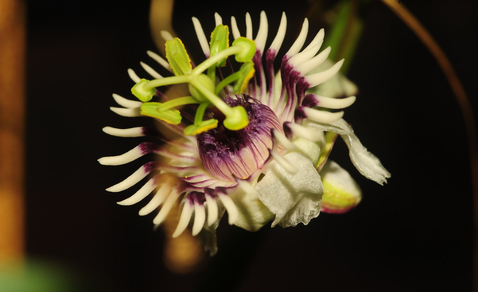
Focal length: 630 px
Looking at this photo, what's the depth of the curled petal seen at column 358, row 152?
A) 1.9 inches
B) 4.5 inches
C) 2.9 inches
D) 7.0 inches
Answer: C
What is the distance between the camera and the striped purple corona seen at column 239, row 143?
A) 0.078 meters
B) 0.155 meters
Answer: A
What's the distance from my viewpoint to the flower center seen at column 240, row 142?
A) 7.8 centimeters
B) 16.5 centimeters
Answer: A
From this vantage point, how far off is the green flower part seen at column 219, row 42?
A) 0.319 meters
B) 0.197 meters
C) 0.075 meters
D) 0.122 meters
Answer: C
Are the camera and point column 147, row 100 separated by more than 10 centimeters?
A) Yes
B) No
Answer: B
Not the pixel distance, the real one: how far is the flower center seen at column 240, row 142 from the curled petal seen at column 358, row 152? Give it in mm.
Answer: 14 millimeters
